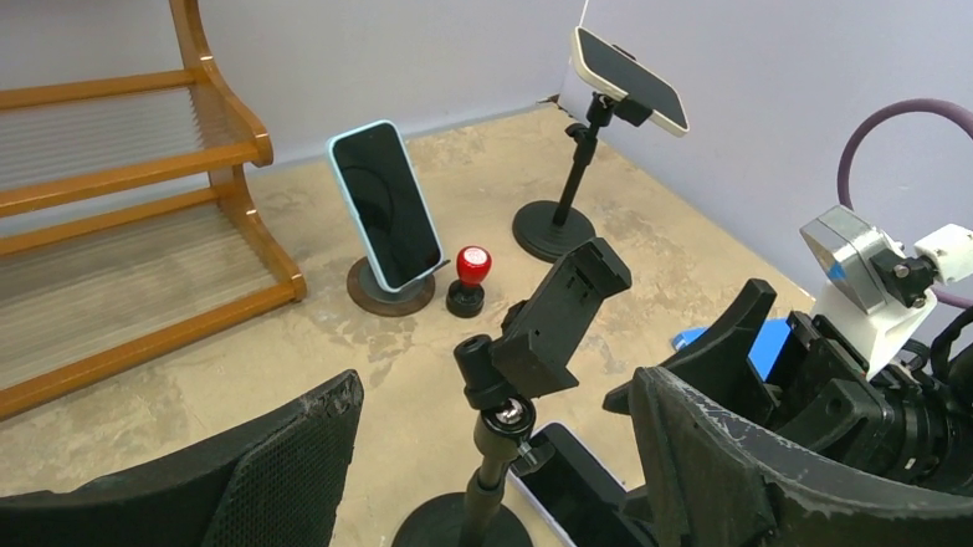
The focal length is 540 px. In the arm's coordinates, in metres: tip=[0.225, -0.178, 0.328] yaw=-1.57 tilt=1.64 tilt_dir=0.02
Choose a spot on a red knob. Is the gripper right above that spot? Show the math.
Red knob: pixel (474, 256)
Spot straight below the gripper: below the picture
Gap right in the picture ≈ -0.002 m
Gap up in the picture ≈ 0.320 m
Picture right, in the arm's axes = (cos(yaw), sin(yaw)) = (cos(-1.57), sin(-1.57)) = (0.001, -1.000)
Picture up, in the arm's axes = (-sin(yaw), cos(yaw)) = (1.000, 0.001)
Move = gap right · picture right + gap up · picture up = -0.002 · (0.001, -1.000) + 0.320 · (1.000, 0.001) = (0.320, 0.002) m
New position = tip + move = (0.225, -0.178) + (0.320, 0.002) = (0.545, -0.176) m
Length of the move = √(0.320² + 0.002²) = 0.320 m
Lined up (within 0.02 m)? 0.320 ≥ 0.02, so no
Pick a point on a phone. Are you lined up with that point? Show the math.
Phone: pixel (378, 184)
Spot straight below the gripper: below the picture
Gap right in the picture ≈ -0.099 m
Gap up in the picture ≈ 0.326 m
Picture right, in the arm's axes = (cos(yaw), sin(yaw)) = (cos(-1.57), sin(-1.57)) = (0.001, -1.000)
Picture up, in the arm's axes = (-sin(yaw), cos(yaw)) = (1.000, 0.001)
Move = gap right · picture right + gap up · picture up = -0.099 · (0.001, -1.000) + 0.326 · (1.000, 0.001) = (0.326, 0.099) m
New position = tip + move = (0.225, -0.178) + (0.326, 0.099) = (0.551, -0.079) m
Length of the move = √(0.326² + 0.099²) = 0.341 m
Lined up (within 0.02 m)? 0.341 ≥ 0.02, so no
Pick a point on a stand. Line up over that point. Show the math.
Stand: pixel (385, 303)
Spot straight below the gripper: below the picture
Gap right in the picture ≈ -0.083 m
Gap up in the picture ≈ 0.300 m
Picture right, in the arm's axes = (cos(yaw), sin(yaw)) = (cos(-1.57), sin(-1.57)) = (0.001, -1.000)
Picture up, in the arm's axes = (-sin(yaw), cos(yaw)) = (1.000, 0.001)
Move = gap right · picture right + gap up · picture up = -0.083 · (0.001, -1.000) + 0.300 · (1.000, 0.001) = (0.300, 0.083) m
New position = tip + move = (0.225, -0.178) + (0.300, 0.083) = (0.525, -0.095) m
Length of the move = √(0.300² + 0.083²) = 0.311 m
Lined up before moving (within 0.02 m)? 0.311 ≥ 0.02, so no
